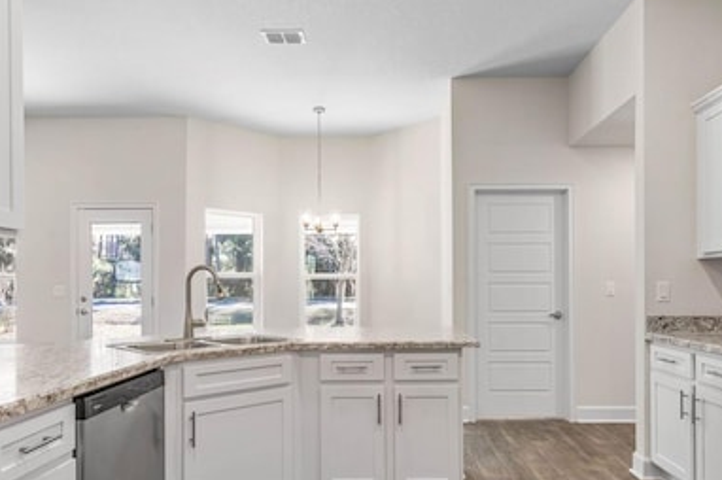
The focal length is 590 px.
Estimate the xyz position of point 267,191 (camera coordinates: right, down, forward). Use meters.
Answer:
(-1.11, -0.56, 7.17)

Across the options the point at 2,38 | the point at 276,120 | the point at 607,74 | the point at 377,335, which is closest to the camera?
the point at 2,38

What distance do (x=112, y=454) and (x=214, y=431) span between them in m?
0.65

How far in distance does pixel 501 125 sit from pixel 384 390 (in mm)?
2984

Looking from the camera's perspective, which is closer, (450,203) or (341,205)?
(450,203)

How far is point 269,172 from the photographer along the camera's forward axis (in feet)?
23.6

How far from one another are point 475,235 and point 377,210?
7.24 feet

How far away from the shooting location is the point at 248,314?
23.1 feet

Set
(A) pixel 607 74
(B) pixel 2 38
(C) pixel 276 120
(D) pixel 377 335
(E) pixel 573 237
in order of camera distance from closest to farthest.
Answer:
(B) pixel 2 38
(D) pixel 377 335
(A) pixel 607 74
(E) pixel 573 237
(C) pixel 276 120

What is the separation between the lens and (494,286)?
17.0 feet

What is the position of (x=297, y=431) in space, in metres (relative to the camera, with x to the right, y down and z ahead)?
(-0.32, 0.99, 2.99)

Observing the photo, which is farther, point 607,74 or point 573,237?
point 573,237

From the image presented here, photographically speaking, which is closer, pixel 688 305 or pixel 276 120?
pixel 688 305

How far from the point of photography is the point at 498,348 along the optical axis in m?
5.13

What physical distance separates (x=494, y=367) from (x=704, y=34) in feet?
9.73

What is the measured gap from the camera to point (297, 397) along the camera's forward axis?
300 cm

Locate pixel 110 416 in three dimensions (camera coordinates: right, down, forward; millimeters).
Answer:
(-859, 612, 2030)

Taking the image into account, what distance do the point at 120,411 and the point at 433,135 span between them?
5033 millimetres

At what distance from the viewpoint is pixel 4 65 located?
198 cm

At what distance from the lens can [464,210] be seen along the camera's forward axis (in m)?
5.05

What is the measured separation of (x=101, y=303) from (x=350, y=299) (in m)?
2.76

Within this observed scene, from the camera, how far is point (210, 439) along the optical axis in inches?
104

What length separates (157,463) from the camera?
2391 millimetres
